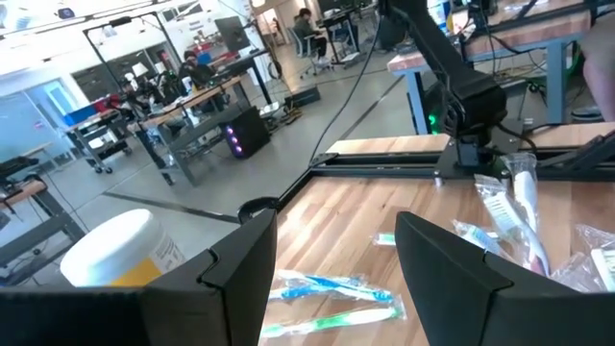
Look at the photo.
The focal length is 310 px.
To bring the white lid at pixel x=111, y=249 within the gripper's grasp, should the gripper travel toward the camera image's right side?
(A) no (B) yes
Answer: (A)
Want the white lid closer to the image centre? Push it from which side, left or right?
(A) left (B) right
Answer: (A)
